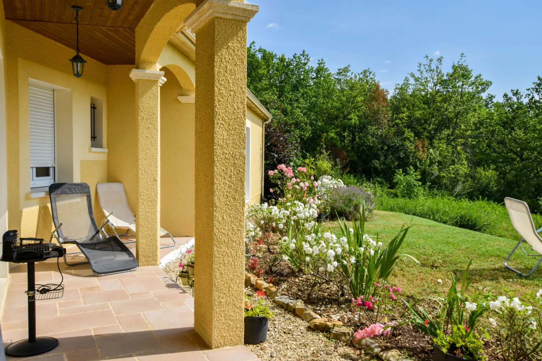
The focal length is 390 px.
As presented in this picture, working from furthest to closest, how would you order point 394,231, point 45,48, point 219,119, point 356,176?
point 356,176 > point 394,231 > point 45,48 > point 219,119

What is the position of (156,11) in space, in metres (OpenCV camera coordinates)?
(-1.18, -1.74, 3.98)

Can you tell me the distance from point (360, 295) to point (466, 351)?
1181 millimetres

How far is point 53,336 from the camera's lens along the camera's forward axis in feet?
9.95

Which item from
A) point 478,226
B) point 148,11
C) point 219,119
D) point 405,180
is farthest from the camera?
point 405,180

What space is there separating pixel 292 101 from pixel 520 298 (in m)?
23.7

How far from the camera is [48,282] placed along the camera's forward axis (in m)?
4.43

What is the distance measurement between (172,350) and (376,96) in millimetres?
21918

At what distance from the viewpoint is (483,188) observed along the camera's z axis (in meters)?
19.1

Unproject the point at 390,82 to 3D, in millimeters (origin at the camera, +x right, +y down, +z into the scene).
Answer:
(12361, -10082, 39873)

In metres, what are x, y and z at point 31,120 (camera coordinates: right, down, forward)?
(-3.43, -0.85, 5.52)

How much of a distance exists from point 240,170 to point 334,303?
2005 millimetres

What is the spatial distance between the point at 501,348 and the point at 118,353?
2.86 metres

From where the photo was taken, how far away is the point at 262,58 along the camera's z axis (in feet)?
95.9

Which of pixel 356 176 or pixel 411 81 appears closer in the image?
pixel 356 176

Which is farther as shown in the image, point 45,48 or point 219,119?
point 45,48

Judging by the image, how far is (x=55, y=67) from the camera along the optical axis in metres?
5.60

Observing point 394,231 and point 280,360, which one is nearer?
point 280,360

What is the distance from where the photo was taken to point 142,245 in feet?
16.6

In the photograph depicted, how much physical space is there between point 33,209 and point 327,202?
6469 mm

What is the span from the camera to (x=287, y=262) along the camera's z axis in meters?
5.33

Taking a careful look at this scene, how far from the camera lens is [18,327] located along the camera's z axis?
3.19 m

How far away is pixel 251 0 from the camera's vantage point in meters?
2.72
